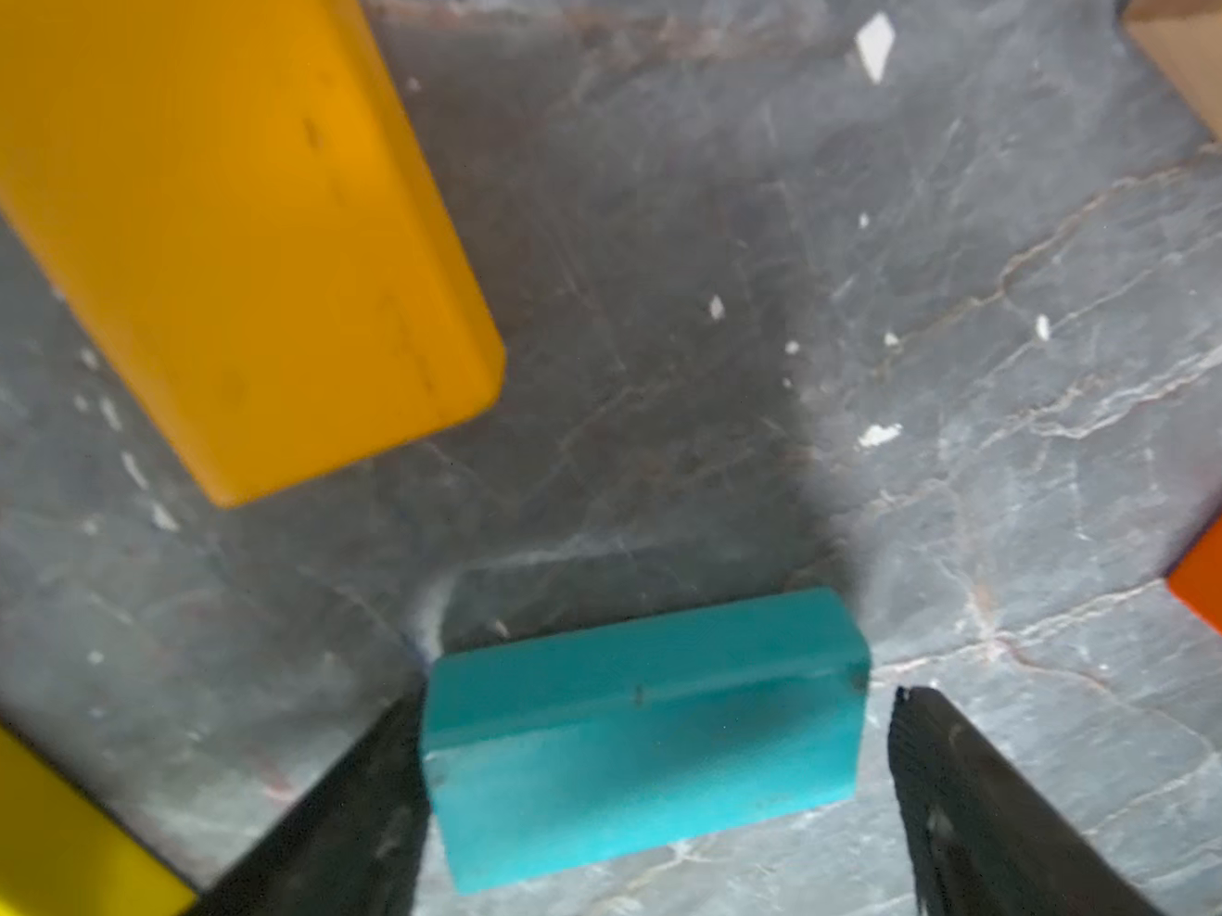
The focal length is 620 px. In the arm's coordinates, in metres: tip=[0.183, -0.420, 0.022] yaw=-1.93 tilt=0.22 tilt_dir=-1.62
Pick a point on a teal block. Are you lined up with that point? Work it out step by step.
Teal block: at (614, 741)
Spot straight below the gripper: (664, 735)
Error right in the picture ≈ -0.009 m
Error up in the picture ≈ 0.013 m
Picture right, in the arm's axes = (cos(yaw), sin(yaw)) = (cos(-1.93), sin(-1.93)) = (-0.352, -0.936)
Picture up, in the arm's axes = (-sin(yaw), cos(yaw)) = (0.936, -0.352)
Move = error right × picture right + error up × picture up = -0.009 × (-0.352, -0.936) + 0.013 × (0.936, -0.352) = (0.015, 0.004) m
Goal = tip + move = (0.183, -0.420) + (0.015, 0.004) = (0.198, -0.416) m
Distance to move = √(0.015² + 0.004²) = 0.016 m
Lined up (within 0.02 m)? 0.016 < 0.02, so yes
